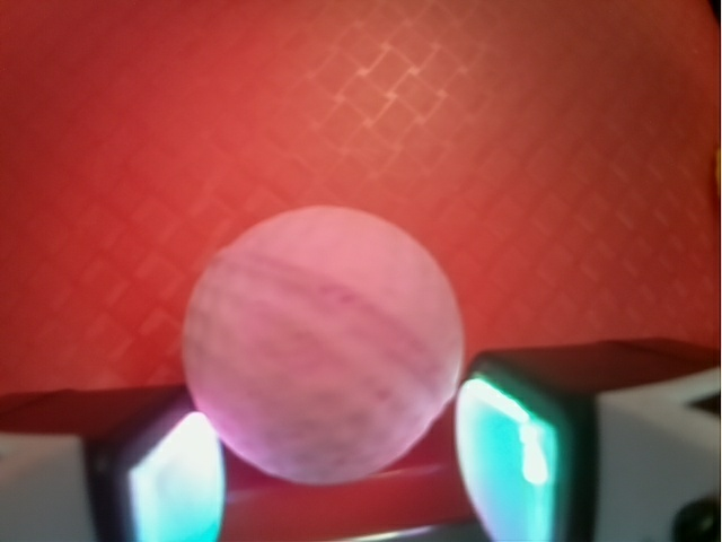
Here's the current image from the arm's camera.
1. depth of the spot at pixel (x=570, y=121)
~8.3 cm
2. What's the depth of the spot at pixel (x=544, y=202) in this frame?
~8.2 cm
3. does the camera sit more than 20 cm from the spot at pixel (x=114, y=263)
no
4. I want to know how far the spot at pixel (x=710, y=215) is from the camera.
~8.7 cm
